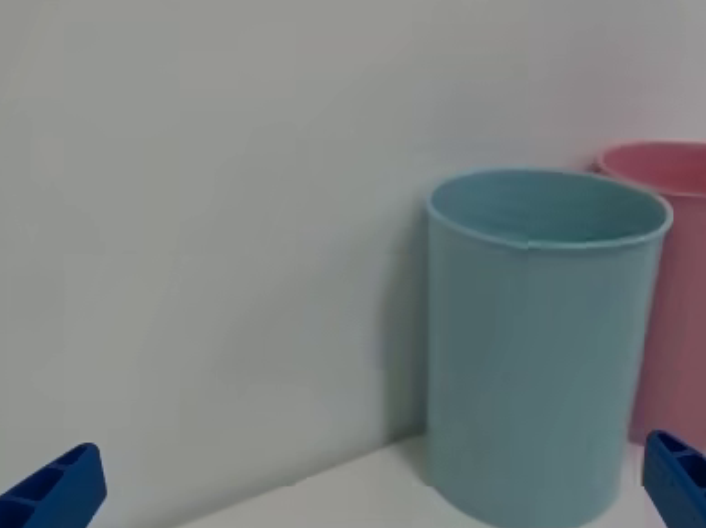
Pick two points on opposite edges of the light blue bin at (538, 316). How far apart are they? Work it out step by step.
Actual span ≈ 14.4 cm
Edges: (429, 350), (641, 350)
Span in the image = 641 − 429 = 212 px
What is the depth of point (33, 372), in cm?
44.3
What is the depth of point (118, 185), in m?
0.43
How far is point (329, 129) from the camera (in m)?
0.49
